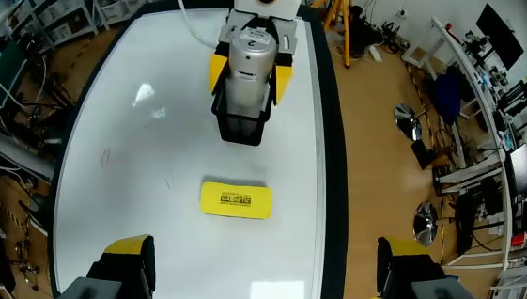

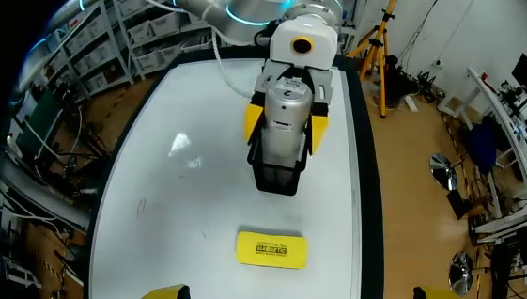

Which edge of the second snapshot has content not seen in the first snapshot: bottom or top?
top
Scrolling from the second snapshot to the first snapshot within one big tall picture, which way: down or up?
down
